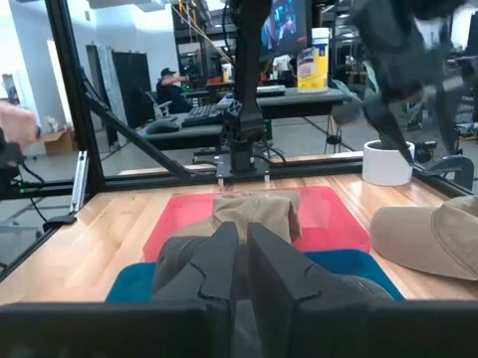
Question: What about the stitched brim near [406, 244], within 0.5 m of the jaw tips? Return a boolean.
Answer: True

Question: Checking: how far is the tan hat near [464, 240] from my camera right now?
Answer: 0.359 m

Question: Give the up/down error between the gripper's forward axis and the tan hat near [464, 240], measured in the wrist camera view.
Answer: Down 0.134 m

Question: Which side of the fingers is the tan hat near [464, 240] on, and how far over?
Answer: Right 0.272 m

